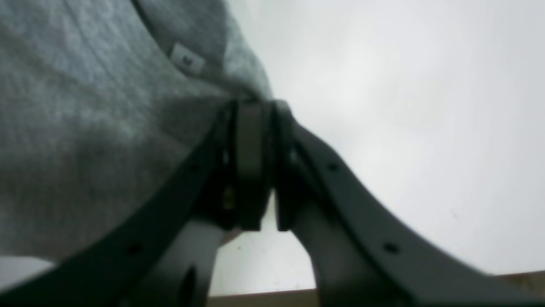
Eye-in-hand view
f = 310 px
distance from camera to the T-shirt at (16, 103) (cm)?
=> It's 11.2 centimetres away.
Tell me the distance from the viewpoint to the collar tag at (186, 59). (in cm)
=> It's 12.0 centimetres away.
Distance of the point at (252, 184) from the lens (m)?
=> Roughly 0.091 metres from the viewpoint.
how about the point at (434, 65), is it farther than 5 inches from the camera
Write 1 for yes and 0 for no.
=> 1
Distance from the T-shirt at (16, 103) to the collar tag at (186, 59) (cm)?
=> Roughly 6.6 centimetres in a straight line.
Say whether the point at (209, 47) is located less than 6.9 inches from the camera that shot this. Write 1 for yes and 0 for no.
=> 1
